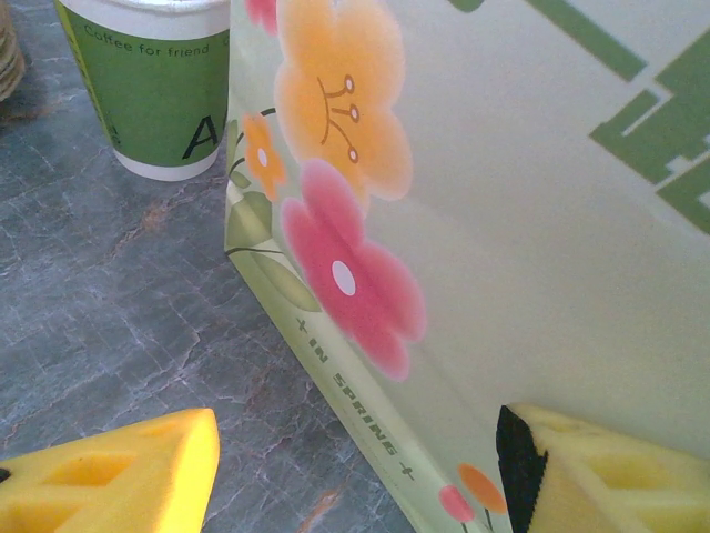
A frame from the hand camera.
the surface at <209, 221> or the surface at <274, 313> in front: the surface at <274, 313>
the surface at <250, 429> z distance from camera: 19 cm
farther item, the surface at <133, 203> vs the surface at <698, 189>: the surface at <133, 203>
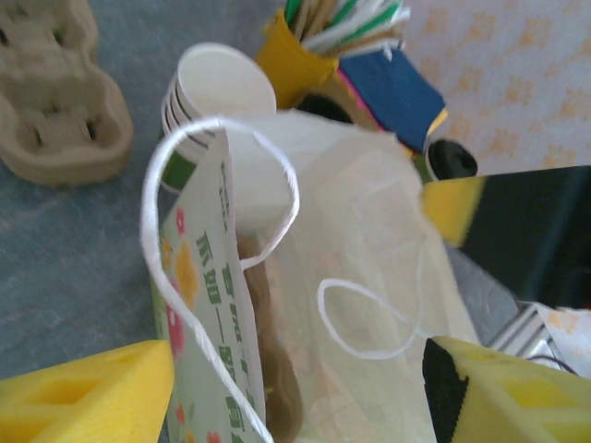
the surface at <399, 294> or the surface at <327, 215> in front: the surface at <399, 294>
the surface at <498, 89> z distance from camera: 68 cm
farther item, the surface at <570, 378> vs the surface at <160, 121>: the surface at <160, 121>
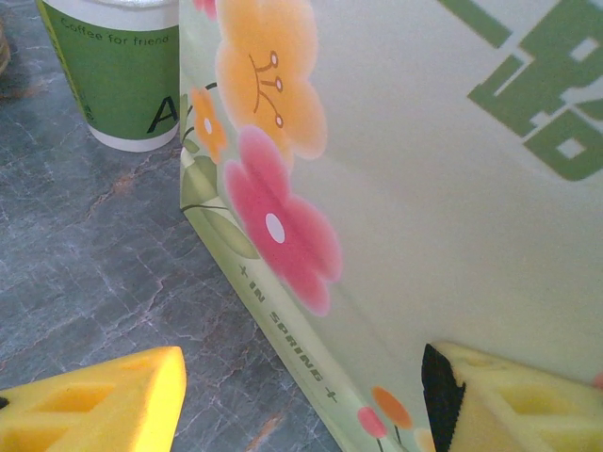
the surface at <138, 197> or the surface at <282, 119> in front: the surface at <282, 119>
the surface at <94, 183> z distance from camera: 23 cm
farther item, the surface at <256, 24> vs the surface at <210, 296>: the surface at <210, 296>
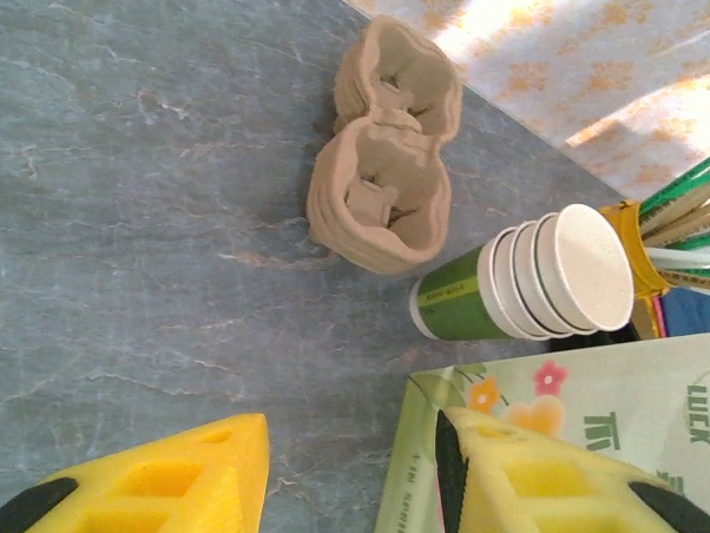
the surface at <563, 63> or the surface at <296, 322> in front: the surface at <296, 322>
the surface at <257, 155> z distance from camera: 38 cm
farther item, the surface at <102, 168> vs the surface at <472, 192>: the surface at <472, 192>
